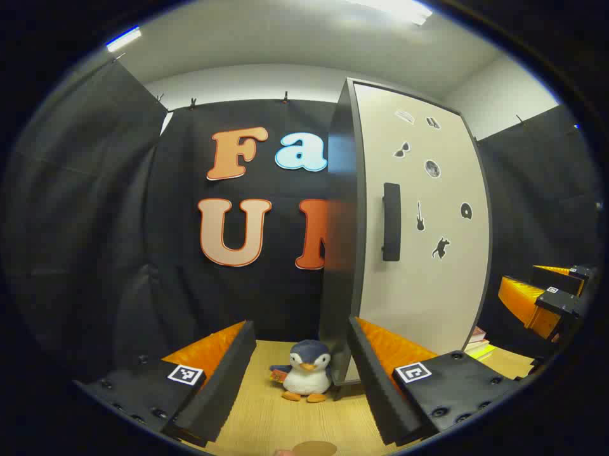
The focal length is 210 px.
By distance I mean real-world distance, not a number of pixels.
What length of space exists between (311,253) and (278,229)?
16.9 centimetres

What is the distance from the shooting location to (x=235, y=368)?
8.3 cm

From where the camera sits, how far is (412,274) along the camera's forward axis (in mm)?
333

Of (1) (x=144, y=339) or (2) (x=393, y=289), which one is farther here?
(1) (x=144, y=339)

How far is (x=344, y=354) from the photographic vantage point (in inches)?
12.69

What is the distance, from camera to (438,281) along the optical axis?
0.335m

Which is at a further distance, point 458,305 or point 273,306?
point 273,306

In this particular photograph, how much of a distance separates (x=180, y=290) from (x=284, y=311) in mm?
488

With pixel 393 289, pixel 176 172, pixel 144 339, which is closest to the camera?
pixel 393 289

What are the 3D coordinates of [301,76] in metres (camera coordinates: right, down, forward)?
(-0.011, -1.069, 0.927)

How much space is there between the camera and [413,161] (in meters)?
0.354

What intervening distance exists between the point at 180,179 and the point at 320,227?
0.694m

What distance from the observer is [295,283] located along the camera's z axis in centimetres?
77.3

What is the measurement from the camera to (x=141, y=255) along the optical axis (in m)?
0.670

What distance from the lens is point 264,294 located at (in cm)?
76.6

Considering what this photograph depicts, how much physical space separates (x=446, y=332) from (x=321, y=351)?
0.303m

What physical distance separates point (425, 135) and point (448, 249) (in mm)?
296

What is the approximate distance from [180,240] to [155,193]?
288 mm

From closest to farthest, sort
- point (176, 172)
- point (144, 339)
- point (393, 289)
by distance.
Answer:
point (393, 289) → point (144, 339) → point (176, 172)

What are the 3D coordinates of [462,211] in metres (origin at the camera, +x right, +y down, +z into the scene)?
(0.357, -0.043, 0.355)

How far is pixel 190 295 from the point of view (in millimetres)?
774

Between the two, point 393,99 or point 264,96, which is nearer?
point 393,99

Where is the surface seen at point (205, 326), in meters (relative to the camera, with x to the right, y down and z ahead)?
(-0.467, 0.530, 0.772)
